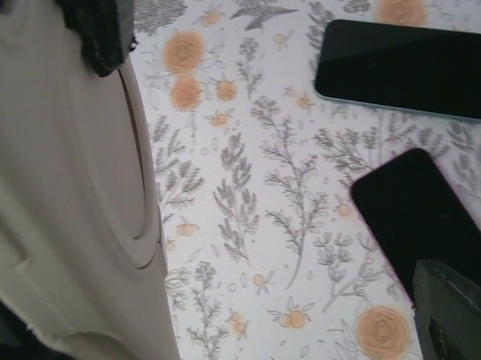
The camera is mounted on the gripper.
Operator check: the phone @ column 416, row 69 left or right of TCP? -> Easy: right.
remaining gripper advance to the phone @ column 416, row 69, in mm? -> About 233 millimetres along the axis.
